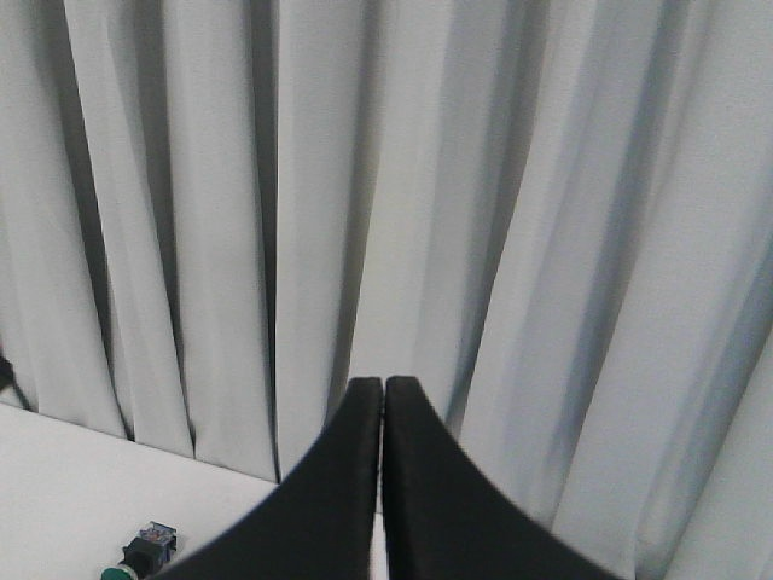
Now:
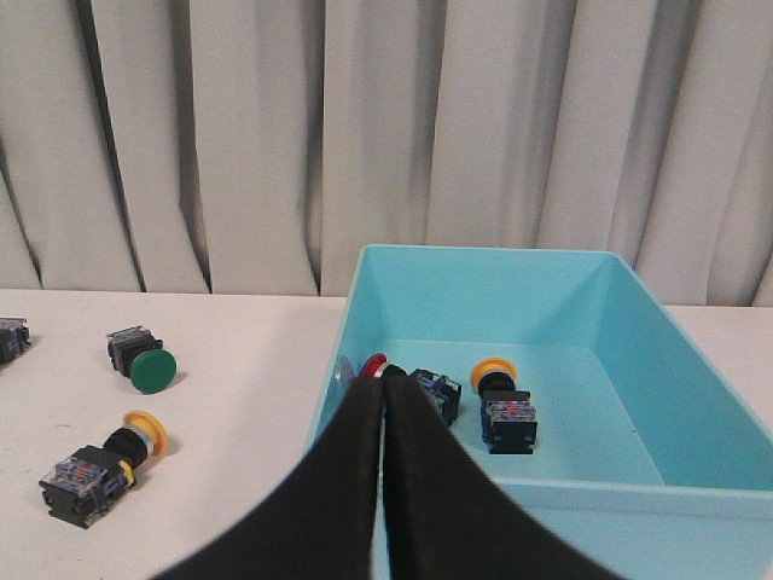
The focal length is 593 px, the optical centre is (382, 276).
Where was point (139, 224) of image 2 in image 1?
[285, 434]
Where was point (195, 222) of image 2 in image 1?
hidden
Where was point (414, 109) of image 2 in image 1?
[565, 398]
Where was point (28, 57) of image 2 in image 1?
[217, 298]
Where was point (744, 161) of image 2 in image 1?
out of view
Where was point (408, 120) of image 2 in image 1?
[557, 406]
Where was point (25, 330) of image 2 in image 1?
[174, 539]
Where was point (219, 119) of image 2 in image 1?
hidden
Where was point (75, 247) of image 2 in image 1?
[227, 436]
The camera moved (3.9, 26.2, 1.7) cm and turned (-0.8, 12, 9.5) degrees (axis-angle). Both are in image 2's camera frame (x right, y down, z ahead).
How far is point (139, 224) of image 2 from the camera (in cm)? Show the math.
Match in image 1: (285, 434)
Lens distortion: small
Without the rotation = (285, 434) rotated by (0.8, -12, -9.5) degrees = (181, 459)
Disparity in y = 459 − 224 = 235 px
Pixels from centre = 459 − 276 = 183 px
Depth = (focal length × move down − pixels from centre × move ahead) / disparity = (593 × 26.2 − 183 × 1.7) / 235 = (15536.6 − 311.1) / 235 = 15225.5 / 235 = 64.8 cm
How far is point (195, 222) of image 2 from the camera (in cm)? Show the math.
Match in image 1: hidden, so can't triangulate
Estimated depth ≈ 66.2 cm
